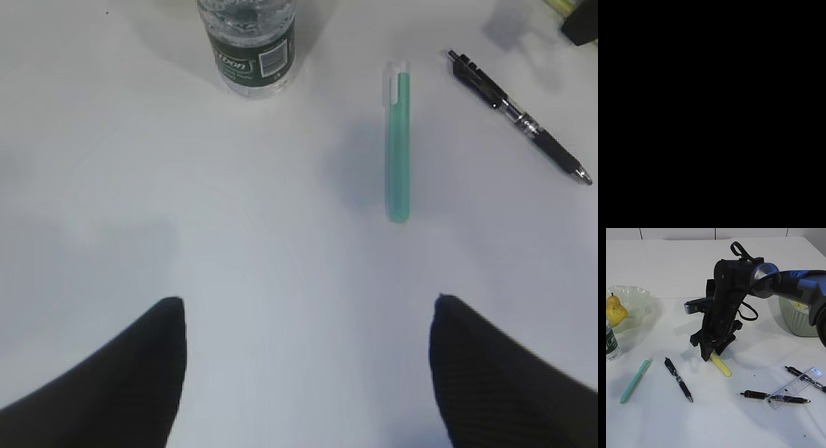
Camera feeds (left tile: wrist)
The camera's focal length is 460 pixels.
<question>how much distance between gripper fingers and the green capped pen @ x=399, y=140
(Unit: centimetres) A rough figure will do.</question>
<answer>25 centimetres.</answer>
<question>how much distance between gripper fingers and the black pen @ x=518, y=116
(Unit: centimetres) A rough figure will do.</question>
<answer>31 centimetres.</answer>
